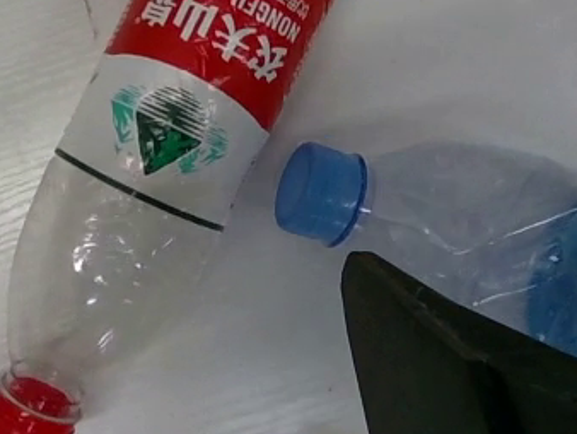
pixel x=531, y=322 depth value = 23.9 cm
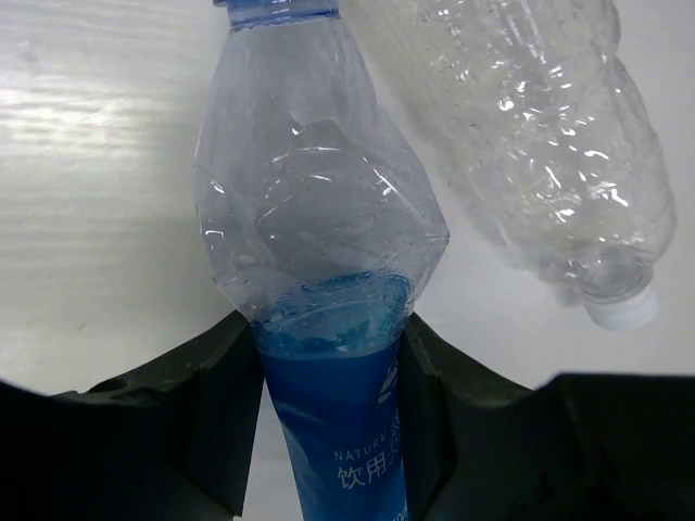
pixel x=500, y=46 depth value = 17.6 cm
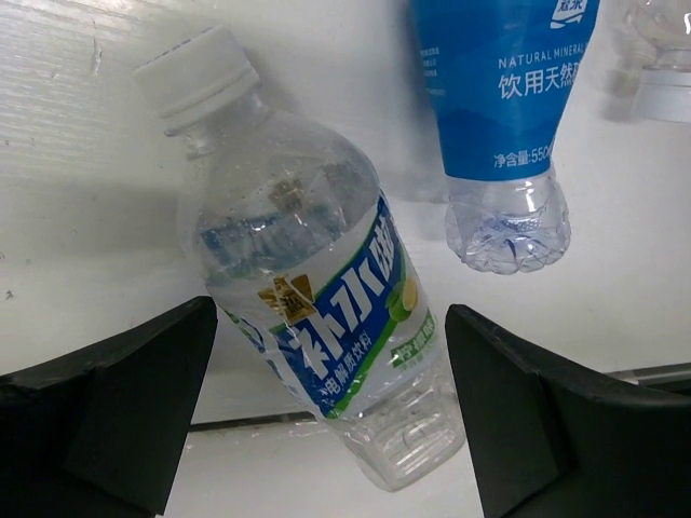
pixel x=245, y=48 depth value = 14.9 cm
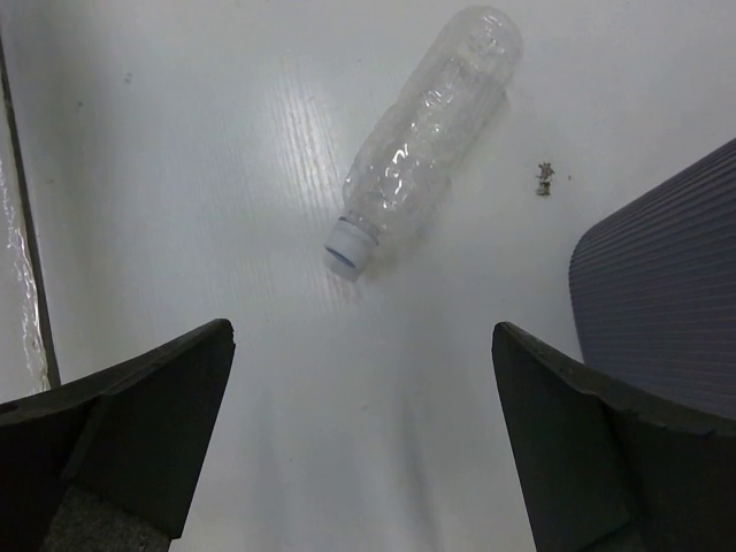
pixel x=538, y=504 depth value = 10.7 cm
